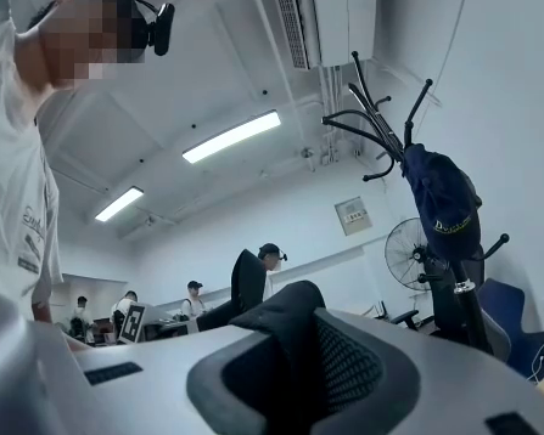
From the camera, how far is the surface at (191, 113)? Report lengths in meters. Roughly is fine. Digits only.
2.2

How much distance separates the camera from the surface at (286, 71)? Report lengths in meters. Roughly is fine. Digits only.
1.8

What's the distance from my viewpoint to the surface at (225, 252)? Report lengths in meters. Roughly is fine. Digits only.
3.2

